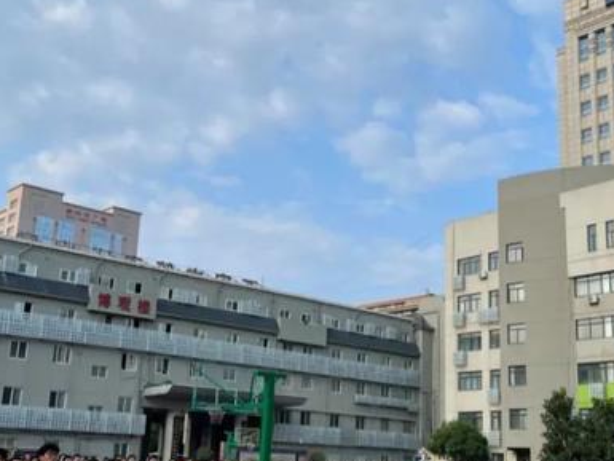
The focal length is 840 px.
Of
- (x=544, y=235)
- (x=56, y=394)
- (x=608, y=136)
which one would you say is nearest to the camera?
(x=56, y=394)

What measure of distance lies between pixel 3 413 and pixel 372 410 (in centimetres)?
2208

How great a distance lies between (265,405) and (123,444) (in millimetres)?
23260

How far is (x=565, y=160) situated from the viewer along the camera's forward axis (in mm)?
66248

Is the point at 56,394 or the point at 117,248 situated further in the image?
the point at 117,248

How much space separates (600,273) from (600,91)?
87.4 ft

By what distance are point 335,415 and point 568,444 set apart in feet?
46.3

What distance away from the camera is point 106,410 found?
38628 mm

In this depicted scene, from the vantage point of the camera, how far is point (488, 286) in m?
49.0

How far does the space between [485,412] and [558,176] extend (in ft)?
46.0

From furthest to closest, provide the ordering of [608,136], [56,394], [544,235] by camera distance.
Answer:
1. [608,136]
2. [544,235]
3. [56,394]

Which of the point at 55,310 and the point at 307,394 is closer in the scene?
the point at 55,310

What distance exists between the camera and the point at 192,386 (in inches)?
1585

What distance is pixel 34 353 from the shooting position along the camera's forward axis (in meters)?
37.1

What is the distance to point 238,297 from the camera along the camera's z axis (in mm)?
45276

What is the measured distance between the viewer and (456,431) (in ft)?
147

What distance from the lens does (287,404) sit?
43434mm

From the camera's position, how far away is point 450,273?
51.9 m

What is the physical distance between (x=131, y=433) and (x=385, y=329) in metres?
19.3

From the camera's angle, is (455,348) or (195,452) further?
(455,348)

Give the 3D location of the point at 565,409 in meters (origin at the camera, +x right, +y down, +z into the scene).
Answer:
(12.32, 8.52, 39.29)

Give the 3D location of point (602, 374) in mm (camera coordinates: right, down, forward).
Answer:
(14968, 7289, 41764)

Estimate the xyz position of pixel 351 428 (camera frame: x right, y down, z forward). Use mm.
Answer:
(2580, 11396, 47985)
